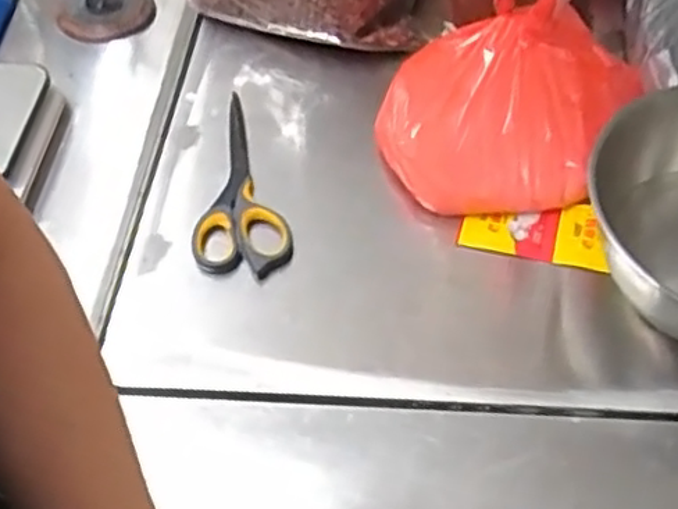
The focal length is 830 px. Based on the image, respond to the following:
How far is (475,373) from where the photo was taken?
0.562 m

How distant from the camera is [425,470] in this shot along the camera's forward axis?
53.7 cm

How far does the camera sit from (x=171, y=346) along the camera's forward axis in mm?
599

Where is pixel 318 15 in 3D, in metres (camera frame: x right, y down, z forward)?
(-0.017, -0.214, 0.749)

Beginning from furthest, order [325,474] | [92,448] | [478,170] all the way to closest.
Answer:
[478,170]
[325,474]
[92,448]

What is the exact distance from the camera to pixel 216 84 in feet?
2.775

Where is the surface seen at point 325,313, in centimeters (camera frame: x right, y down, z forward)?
(-0.9, 4.4, 61.8)

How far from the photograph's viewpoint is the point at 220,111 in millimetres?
763

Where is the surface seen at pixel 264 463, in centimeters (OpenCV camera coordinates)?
(-4.9, 13.9, 55.1)

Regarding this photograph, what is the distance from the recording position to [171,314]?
61.9cm

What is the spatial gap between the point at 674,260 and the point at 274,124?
39.1 cm

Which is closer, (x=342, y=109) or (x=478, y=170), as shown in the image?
(x=478, y=170)

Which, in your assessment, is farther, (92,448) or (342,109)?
(342,109)

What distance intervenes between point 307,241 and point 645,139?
271 millimetres

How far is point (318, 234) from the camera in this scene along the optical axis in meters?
0.673

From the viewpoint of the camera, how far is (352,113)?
795 mm

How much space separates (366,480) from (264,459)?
0.070 meters

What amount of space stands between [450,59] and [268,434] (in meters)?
0.314

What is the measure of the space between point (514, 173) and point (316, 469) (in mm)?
271

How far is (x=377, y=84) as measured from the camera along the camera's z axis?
2.630 feet

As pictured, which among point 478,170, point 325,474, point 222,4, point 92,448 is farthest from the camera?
point 222,4

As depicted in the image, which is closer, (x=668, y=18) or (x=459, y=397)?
(x=459, y=397)

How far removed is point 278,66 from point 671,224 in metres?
0.418
